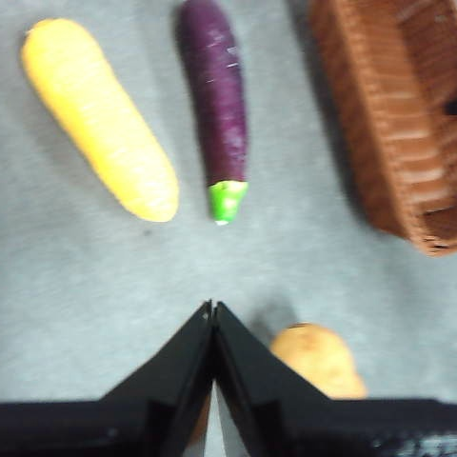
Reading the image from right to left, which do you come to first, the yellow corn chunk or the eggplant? the eggplant
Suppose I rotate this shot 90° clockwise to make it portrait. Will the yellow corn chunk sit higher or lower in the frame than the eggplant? higher
